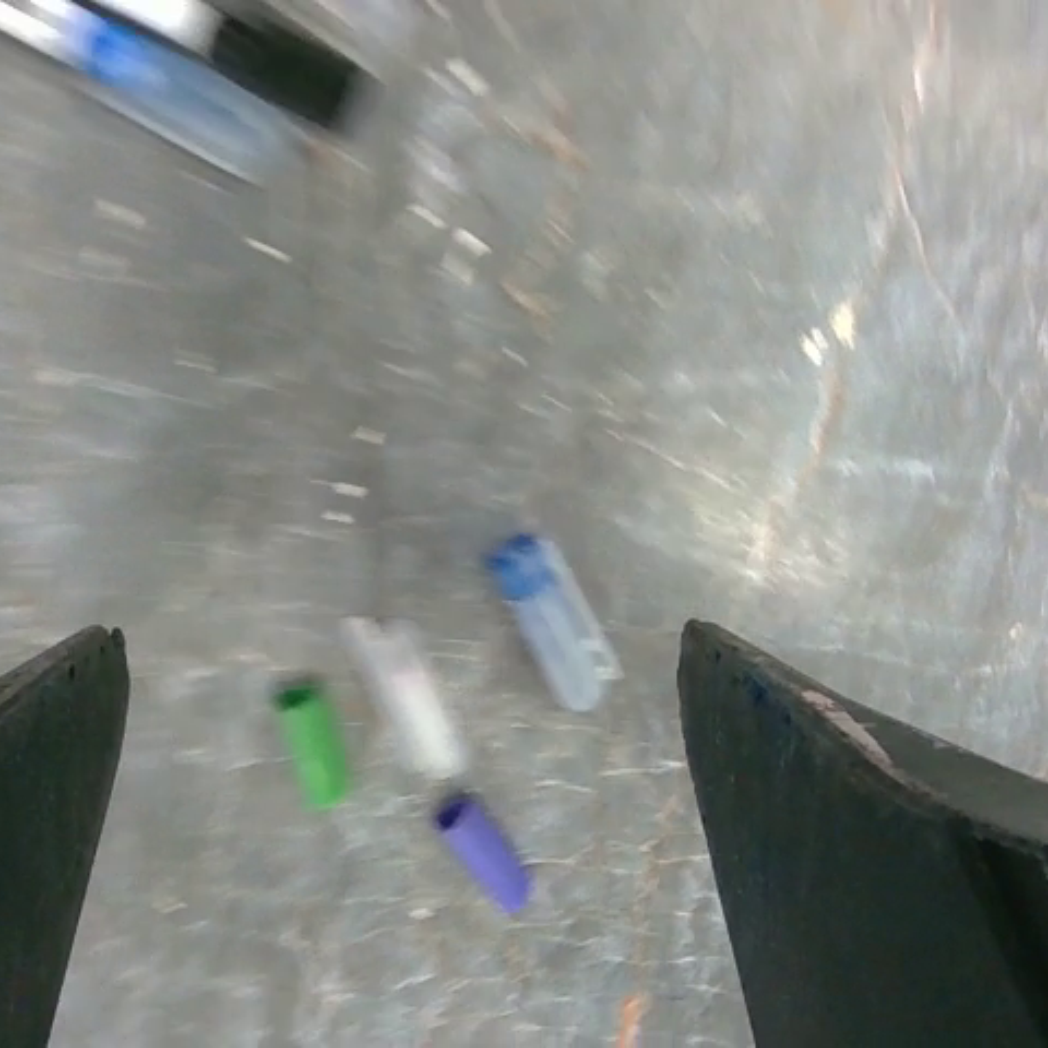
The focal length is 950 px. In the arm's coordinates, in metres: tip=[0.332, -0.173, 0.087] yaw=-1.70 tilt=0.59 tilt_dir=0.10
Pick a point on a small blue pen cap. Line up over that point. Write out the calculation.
Small blue pen cap: at (516, 562)
Spot straight below the gripper: (449, 512)
Error right in the image ~ 0.015 m
Error up in the image ~ -0.010 m
Image right, in the arm's axes = (cos(yaw), sin(yaw)) = (cos(-1.70), sin(-1.70)) = (-0.129, -0.992)
Image up, in the arm's axes = (-sin(yaw), cos(yaw)) = (0.992, -0.129)
Move = error right * image right + error up * image up = 0.015 * (-0.129, -0.992) + (-0.010) * (0.992, -0.129) = (-0.012, -0.014) m
New position = tip + move = (0.332, -0.173) + (-0.012, -0.014) = (0.320, -0.187) m
Distance to move = sqrt((-0.012)**2 + (-0.014)**2) = 0.018 m
Lined up already (within 0.02 m)? 0.018 < 0.02, so yes
